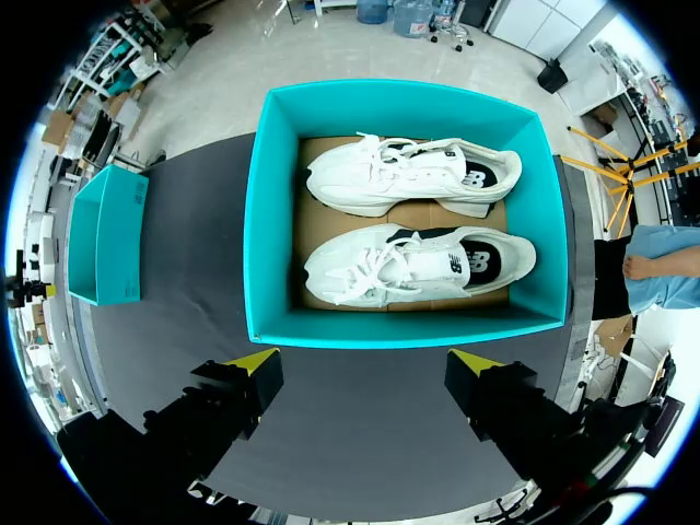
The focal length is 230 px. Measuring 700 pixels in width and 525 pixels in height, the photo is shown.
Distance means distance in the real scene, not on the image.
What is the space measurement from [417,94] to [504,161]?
0.461ft

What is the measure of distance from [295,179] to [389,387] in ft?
1.21

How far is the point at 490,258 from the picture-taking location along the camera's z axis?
28.9 centimetres

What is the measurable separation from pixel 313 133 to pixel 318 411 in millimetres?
470

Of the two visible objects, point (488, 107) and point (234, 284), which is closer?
point (488, 107)

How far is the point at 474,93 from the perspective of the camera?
0.20 meters

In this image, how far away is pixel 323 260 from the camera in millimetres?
280

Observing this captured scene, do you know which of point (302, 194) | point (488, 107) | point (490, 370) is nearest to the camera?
point (490, 370)

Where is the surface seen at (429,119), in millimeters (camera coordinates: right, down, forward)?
(93, -217, 273)

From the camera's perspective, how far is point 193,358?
13.56 inches

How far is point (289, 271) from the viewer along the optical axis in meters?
0.32

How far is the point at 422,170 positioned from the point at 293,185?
7.76 inches

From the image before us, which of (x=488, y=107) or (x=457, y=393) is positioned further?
(x=488, y=107)

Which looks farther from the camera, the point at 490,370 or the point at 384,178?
the point at 384,178

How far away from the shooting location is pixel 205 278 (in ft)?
1.12

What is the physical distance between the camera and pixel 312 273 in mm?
282

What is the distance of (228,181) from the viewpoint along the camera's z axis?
341mm

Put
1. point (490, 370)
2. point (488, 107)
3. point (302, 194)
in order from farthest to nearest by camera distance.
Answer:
1. point (302, 194)
2. point (488, 107)
3. point (490, 370)

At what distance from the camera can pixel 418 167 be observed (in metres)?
0.23

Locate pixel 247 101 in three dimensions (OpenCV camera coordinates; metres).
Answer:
(-0.246, -0.353, 0.339)

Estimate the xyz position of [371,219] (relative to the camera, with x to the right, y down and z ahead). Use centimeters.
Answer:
(0.9, -7.5, 33.6)

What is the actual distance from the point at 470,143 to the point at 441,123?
67 millimetres

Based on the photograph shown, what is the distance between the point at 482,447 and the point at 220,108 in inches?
37.56
